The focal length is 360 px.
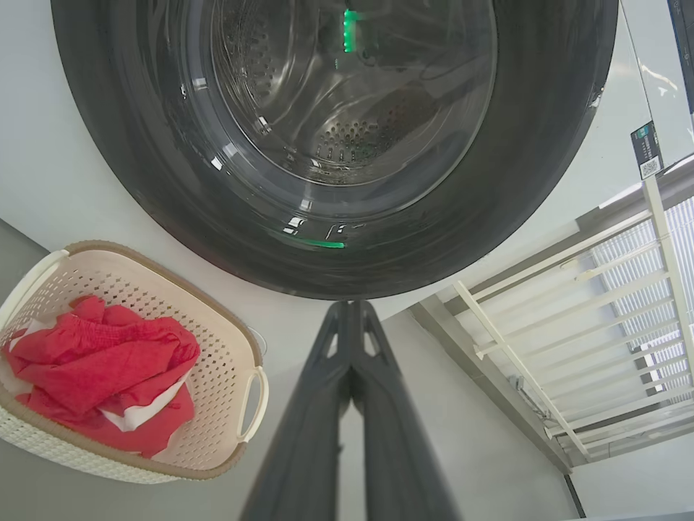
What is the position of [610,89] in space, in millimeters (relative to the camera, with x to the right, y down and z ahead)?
(255, -165, 323)

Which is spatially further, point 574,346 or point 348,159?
point 574,346

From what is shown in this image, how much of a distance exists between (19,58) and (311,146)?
12.04 inches

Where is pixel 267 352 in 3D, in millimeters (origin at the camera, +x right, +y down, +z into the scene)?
(-132, 155, 594)

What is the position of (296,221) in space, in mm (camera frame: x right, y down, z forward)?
(-59, -45, 414)

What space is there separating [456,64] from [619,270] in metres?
1.656

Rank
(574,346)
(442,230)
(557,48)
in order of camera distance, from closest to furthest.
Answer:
1. (557,48)
2. (442,230)
3. (574,346)

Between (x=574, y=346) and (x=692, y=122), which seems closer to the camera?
(x=692, y=122)

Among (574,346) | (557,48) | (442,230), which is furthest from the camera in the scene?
(574,346)

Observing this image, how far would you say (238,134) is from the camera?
1.333 feet

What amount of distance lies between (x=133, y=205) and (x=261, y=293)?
0.650 ft

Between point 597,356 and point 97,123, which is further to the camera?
point 597,356

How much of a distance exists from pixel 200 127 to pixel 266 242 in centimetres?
14.2

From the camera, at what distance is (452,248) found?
0.401 metres

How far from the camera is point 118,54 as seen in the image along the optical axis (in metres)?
0.297

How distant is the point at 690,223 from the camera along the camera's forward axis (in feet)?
4.428

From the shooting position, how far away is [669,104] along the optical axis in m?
0.329

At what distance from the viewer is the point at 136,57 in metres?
0.302

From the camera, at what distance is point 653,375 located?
1.856 m

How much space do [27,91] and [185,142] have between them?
0.177 m

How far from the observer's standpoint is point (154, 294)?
18.84 inches

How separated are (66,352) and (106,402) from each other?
70 mm

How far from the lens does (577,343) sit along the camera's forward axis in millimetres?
1810
